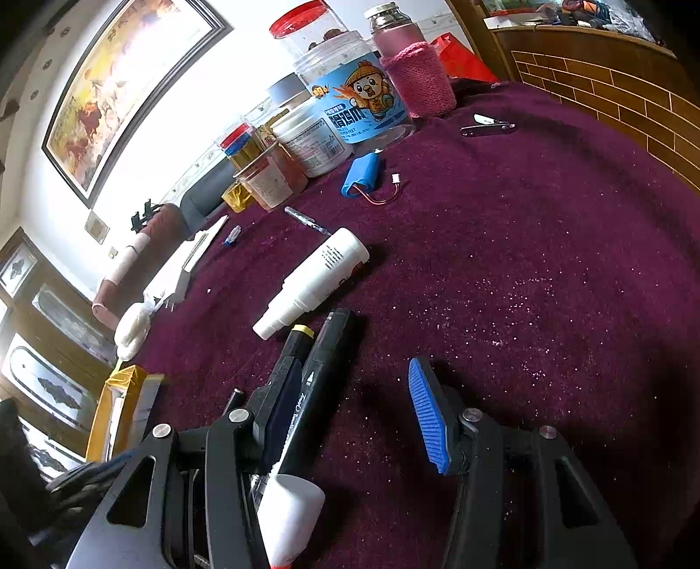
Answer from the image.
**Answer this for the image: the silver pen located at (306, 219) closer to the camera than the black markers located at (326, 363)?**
nope

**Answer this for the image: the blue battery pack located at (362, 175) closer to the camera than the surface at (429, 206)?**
nope

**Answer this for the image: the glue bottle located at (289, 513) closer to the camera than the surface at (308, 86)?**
yep

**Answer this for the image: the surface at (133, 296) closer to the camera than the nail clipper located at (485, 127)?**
nope

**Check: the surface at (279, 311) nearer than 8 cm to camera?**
nope

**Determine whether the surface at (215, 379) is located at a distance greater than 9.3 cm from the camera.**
yep

